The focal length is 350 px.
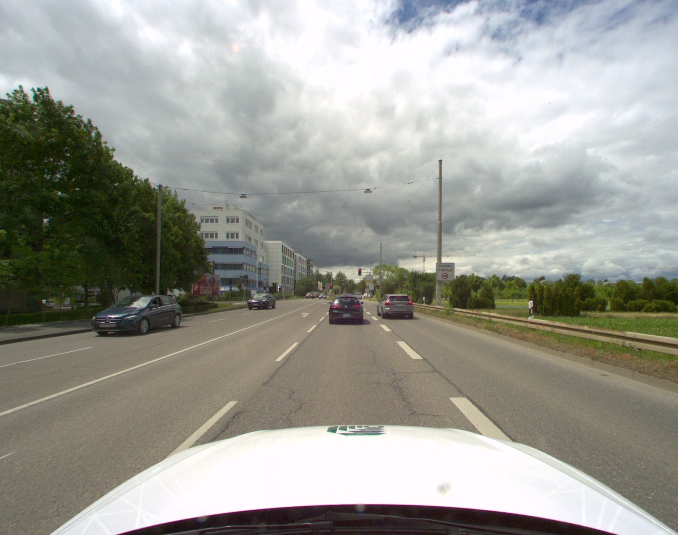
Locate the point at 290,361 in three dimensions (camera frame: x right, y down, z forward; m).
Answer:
(-1.10, 2.11, 7.81)

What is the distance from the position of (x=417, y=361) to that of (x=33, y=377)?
7.59 metres

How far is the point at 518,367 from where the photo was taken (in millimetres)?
6677

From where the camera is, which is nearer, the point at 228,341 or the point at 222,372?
the point at 222,372

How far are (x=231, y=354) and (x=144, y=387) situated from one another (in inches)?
120

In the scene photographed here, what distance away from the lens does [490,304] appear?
159 feet

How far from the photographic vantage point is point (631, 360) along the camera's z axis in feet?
19.3

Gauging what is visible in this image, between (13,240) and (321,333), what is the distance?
653 inches

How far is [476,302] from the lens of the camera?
4874cm

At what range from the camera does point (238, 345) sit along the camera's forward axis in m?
10.4

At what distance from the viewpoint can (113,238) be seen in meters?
20.6

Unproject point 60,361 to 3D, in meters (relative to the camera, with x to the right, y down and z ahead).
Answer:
(-6.69, 2.25, 8.48)

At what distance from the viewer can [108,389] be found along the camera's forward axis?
5582mm

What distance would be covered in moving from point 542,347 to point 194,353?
8.99 meters

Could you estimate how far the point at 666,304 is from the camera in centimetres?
4656

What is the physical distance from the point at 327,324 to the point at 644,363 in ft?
43.7

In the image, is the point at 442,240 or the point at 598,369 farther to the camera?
the point at 442,240

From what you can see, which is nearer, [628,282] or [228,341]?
[228,341]

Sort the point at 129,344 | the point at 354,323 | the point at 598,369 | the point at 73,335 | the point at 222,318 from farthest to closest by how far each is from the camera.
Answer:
the point at 222,318 → the point at 354,323 → the point at 73,335 → the point at 129,344 → the point at 598,369

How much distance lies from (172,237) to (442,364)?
3283 cm

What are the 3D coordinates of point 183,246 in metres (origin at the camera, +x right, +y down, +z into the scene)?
(-15.42, -1.98, 35.46)

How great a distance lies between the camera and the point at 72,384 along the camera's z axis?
611cm

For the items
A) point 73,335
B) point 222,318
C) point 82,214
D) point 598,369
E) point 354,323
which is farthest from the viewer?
point 222,318
